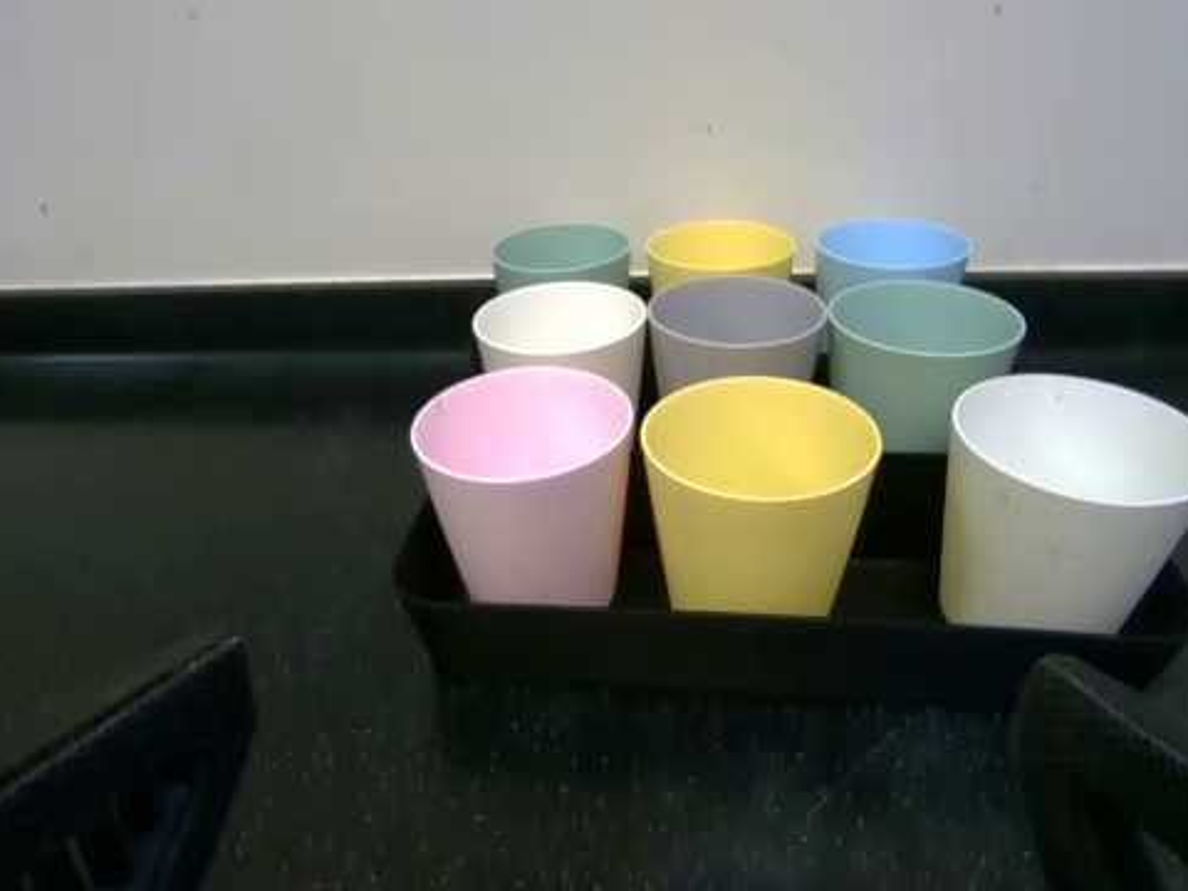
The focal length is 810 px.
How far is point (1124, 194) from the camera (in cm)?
45.4
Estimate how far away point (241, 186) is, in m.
0.526
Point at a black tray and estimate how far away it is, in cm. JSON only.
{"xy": [810, 649], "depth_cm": 26.3}
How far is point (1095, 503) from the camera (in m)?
0.230
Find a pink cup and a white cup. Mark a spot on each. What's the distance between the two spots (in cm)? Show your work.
Pink cup: at (528, 483), depth ≈ 24.9 cm
White cup: at (1067, 498), depth ≈ 23.4 cm
Difference across the image ≈ 15.9 cm
Depth difference = 24.9 - 23.4 = 1.5 cm
Total distance = √(difference across the image² + depth difference²) = √(15.9² + 1.5²) = 16.0 cm
